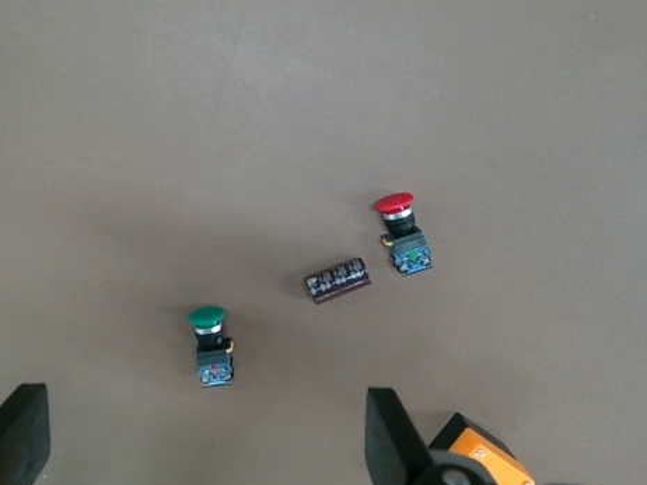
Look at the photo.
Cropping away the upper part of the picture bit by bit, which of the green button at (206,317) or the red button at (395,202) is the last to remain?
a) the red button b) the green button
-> b) the green button
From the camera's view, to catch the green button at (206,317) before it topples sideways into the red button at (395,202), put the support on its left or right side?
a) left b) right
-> b) right
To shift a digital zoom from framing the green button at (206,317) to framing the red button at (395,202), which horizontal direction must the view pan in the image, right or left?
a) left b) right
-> b) right
